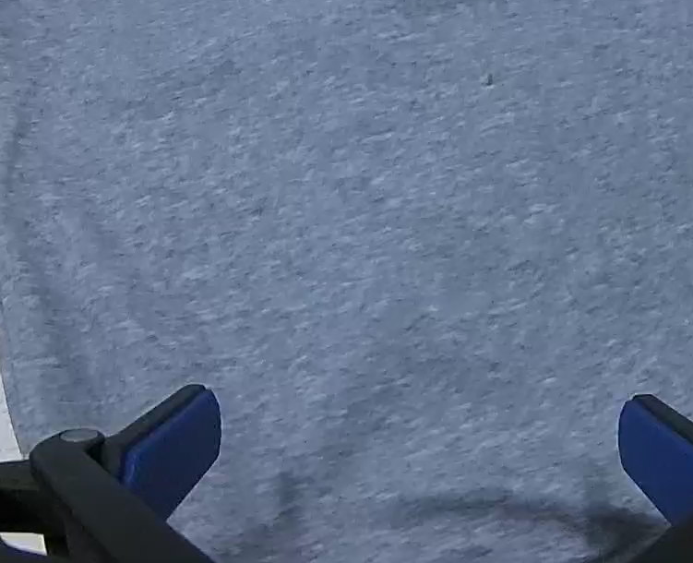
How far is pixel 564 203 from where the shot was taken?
26.5cm

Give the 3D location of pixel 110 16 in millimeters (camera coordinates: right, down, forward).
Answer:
(-125, -134, 326)

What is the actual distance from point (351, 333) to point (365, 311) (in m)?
0.010

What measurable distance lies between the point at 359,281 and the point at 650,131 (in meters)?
0.139

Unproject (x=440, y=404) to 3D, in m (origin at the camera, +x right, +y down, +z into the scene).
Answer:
(0.034, 0.045, 0.247)

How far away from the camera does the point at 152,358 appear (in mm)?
262

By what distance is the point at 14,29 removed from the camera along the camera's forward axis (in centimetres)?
32.6

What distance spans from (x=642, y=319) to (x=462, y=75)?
0.424 feet

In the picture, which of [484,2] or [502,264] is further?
[484,2]

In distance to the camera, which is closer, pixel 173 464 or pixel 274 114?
pixel 173 464

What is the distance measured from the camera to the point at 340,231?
0.273 m

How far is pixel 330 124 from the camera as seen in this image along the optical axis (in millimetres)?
289

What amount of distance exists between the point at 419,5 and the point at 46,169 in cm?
18.9

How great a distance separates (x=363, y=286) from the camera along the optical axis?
10.40 inches

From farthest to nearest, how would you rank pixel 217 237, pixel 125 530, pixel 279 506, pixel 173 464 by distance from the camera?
pixel 217 237 > pixel 279 506 > pixel 173 464 > pixel 125 530

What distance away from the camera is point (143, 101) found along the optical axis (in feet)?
1.001

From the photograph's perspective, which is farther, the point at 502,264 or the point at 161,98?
the point at 161,98

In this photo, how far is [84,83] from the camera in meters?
0.314

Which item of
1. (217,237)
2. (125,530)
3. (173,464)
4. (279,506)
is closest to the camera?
(125,530)

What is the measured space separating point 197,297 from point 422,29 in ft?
0.505

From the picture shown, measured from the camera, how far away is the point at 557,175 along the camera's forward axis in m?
0.269

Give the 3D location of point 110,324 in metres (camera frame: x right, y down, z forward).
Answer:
(-0.095, 0.018, 0.268)

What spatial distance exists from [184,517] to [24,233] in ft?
0.462
